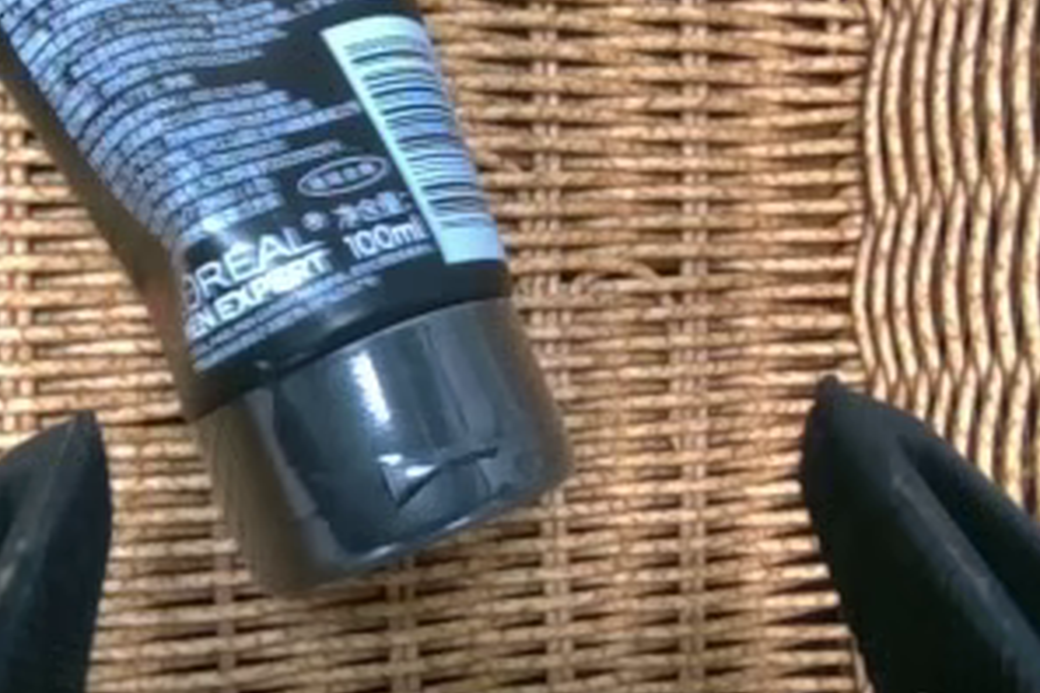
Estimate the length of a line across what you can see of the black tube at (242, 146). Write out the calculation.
Real size ≈ 4.9 cm
Endpoints: (100, 227), (429, 40)
Apparent size = √((429 - 100)² + (227 - 40)²) = 378 px
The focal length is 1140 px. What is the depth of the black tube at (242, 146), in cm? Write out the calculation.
Depth = focal length · real size / apparent size = 1140 · 4.9 / 378 = 14.8 cm
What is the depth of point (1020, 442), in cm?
17.5
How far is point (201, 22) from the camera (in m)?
0.136
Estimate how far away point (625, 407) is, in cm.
19.8
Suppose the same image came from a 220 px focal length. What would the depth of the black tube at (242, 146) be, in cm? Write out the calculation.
Depth = focal length · real size / apparent size = 220 · 4.9 / 378 = 2.9 cm
